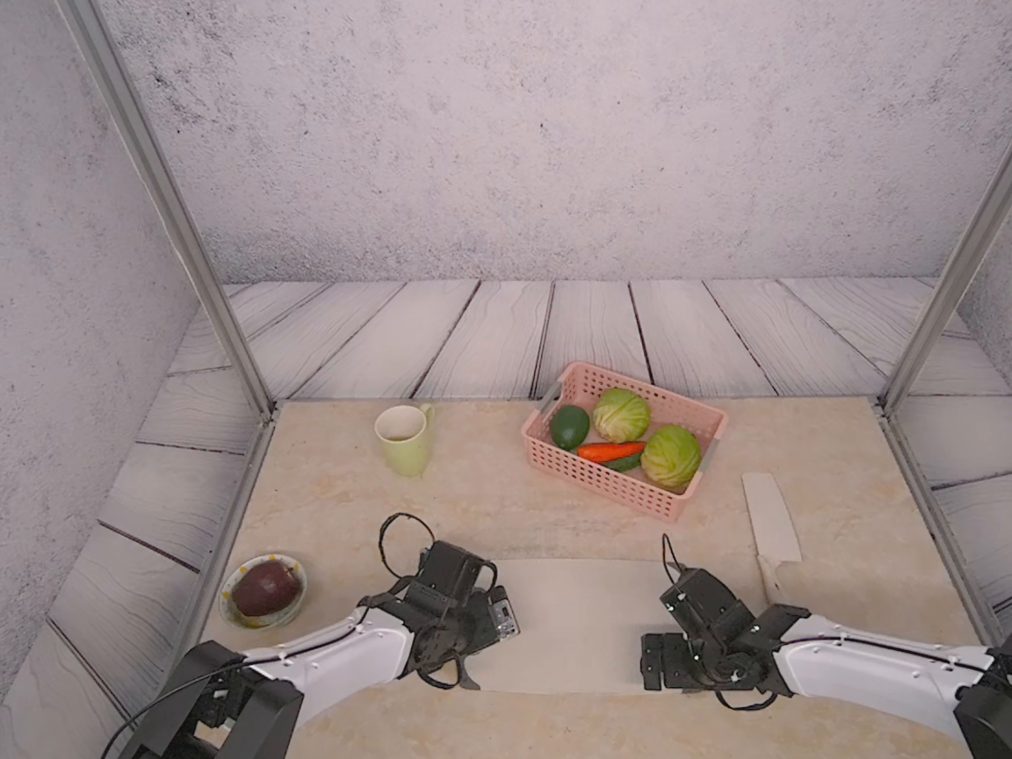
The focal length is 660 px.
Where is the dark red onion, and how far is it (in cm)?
(245, 589), 91.8 cm
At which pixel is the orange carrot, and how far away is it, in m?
(596, 453), 1.116 m
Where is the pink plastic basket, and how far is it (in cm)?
(577, 385), 121.6 cm
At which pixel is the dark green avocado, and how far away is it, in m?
(568, 428), 1.149 m
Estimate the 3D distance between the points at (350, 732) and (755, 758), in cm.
51.3
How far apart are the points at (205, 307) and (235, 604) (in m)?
0.487
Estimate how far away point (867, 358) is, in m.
1.215
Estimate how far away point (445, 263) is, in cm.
105.7
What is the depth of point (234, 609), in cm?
91.9
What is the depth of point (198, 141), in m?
0.908
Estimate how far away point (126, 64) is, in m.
0.836
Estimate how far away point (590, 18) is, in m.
0.804
